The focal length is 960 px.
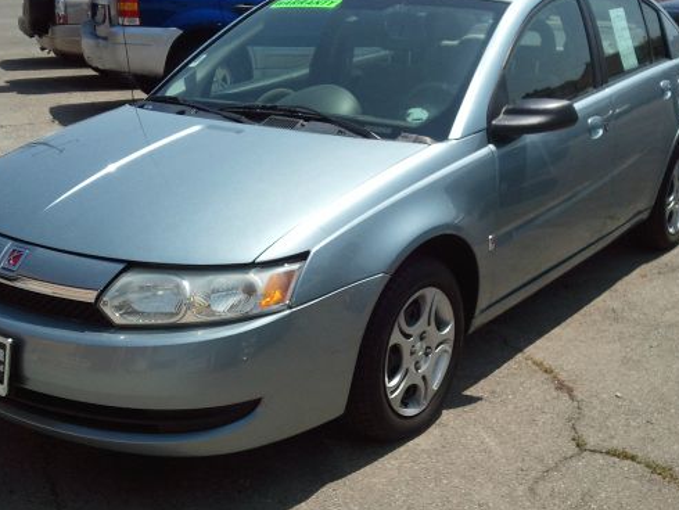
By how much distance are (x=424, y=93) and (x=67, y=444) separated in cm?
196

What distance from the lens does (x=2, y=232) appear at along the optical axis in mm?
3223

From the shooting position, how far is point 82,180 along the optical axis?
3452 millimetres

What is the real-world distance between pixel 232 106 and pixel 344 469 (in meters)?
1.69

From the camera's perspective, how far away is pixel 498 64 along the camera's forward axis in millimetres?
3999

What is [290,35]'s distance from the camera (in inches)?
181

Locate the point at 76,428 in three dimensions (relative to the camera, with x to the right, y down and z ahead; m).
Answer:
(-0.82, 0.54, 3.00)

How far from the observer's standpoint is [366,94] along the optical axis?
4050 millimetres

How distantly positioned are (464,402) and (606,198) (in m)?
1.42

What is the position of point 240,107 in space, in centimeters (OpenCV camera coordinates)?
(-43, -64, 416)

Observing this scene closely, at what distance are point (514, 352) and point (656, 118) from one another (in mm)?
1652

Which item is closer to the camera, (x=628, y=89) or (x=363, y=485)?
(x=363, y=485)

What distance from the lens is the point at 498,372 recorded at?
14.0 feet

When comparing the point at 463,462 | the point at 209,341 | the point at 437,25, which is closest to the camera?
the point at 209,341

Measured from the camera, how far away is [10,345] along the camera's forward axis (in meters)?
2.98

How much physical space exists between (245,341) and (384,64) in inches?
67.1

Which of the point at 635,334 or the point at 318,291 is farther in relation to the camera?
the point at 635,334

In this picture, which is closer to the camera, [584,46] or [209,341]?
[209,341]

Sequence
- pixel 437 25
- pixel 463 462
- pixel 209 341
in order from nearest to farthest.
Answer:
pixel 209 341 → pixel 463 462 → pixel 437 25

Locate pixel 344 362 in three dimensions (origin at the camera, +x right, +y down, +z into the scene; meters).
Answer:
(0.02, 0.35, 3.18)

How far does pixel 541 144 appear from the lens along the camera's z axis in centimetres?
414

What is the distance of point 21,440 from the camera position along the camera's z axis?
356cm

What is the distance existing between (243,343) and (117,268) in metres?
0.46
